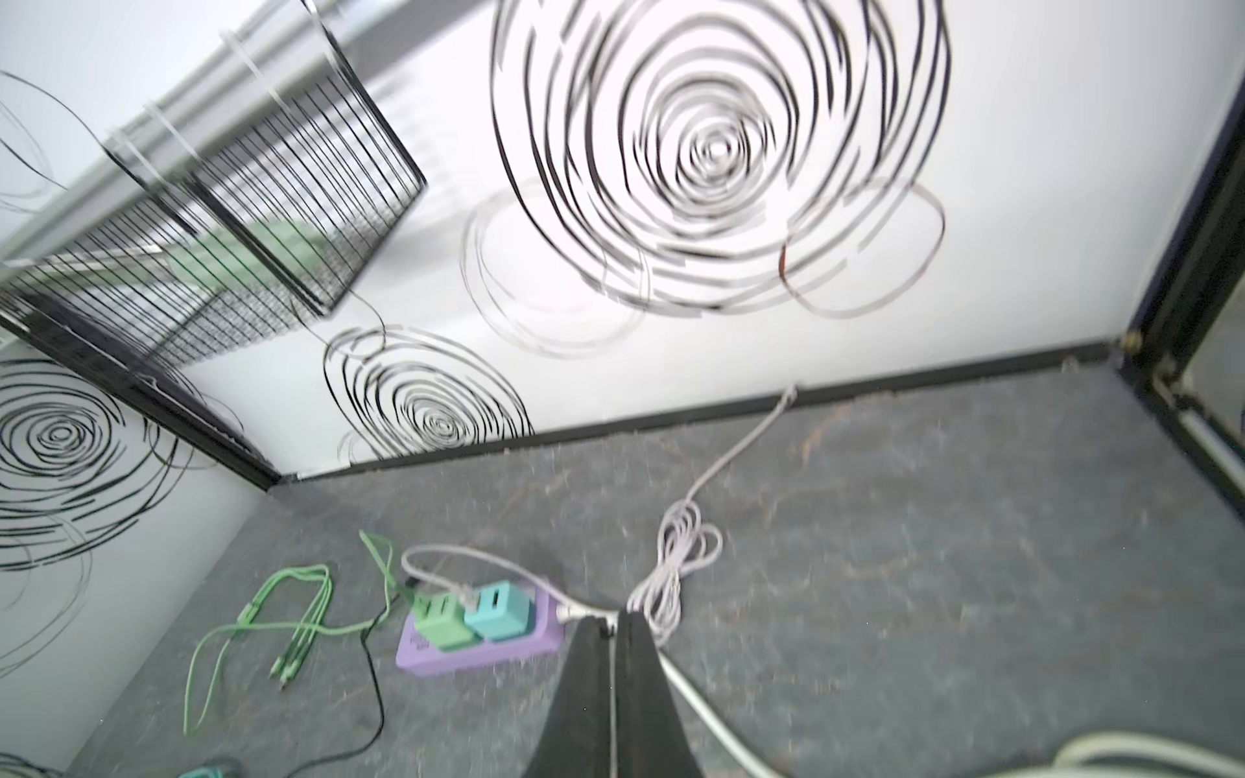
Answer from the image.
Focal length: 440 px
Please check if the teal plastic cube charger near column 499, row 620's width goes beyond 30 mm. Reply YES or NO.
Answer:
YES
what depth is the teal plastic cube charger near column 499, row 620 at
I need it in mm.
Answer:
About 341 mm
